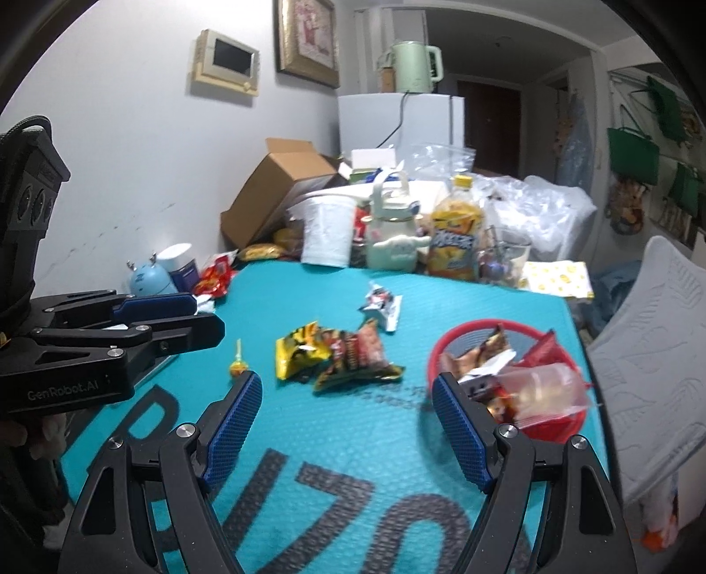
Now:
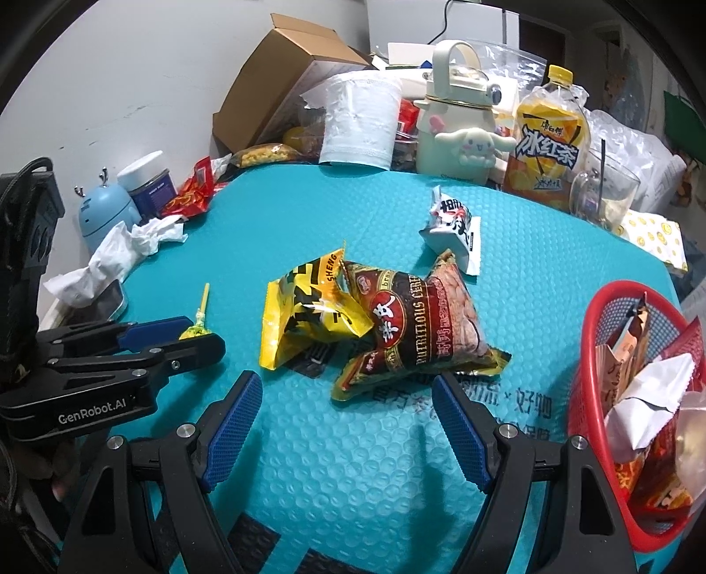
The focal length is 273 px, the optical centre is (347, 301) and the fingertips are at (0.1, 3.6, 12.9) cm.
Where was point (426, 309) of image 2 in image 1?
[353, 344]
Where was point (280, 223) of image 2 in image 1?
[278, 305]
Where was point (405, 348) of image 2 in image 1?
[345, 361]
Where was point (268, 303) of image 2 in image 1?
[277, 349]
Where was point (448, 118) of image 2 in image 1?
[383, 230]
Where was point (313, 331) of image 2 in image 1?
[304, 358]
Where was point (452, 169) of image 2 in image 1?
[387, 264]
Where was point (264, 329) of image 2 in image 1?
[276, 361]
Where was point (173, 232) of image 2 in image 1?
[206, 306]
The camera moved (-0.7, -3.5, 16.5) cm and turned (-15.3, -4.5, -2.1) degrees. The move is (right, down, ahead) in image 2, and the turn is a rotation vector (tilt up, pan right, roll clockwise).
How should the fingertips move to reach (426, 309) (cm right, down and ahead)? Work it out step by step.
Same point in image 1: (353, 344)
Lens distortion: small
Without the rotation = (353, 344) rotated by (15.3, 4.5, 2.1) degrees = (374, 271)
Shift in x = 374 - 426 = -52 px
Pixels from centre = 374 - 347 = 27 px
Depth = (focal length * move right - pixels from centre * move ahead) / shift = (273 * (-0.7) - 27 * 16.5) / (-52) = (-191.1 - 445.5) / (-52) = -636.6 / (-52) = 12.2 cm
Right of the camera: about 3.7 cm
Down from the camera: about 0.4 cm
From the fingertips = (right, down, depth) - fingertips = (3.7, 0.4, 12.2) - (0.1, 3.6, 12.9) = (3.6, -3.2, -0.7) cm
Between the fingers? no
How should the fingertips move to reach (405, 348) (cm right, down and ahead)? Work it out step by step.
Same point in image 1: (345, 361)
Lens distortion: small
Without the rotation = (345, 361) rotated by (15.3, 4.5, 2.1) degrees = (366, 287)
Shift in y = 287 - 348 = -61 px
Pixels from centre = 287 - 301 = -14 px
Depth = (focal length * move down - pixels from centre * move ahead) / shift = (273 * (-3.5) - (-14) * 16.5) / (-61) = (-955.5 - (-231)) / (-61) = -724.5 / (-61) = 11.9 cm
Right of the camera = (x - centre x) * depth / focal length = (405 - 347) * 11.9 / 273 = 2.5 cm
Down from the camera = (y - centre y) * depth / focal length = (348 - 301) * 11.9 / 273 = 2.0 cm
From the fingertips = (right, down, depth) - fingertips = (2.5, 2.0, 11.9) - (0.1, 3.6, 12.9) = (2.4, -1.6, -1.0) cm
Between the fingers? maybe
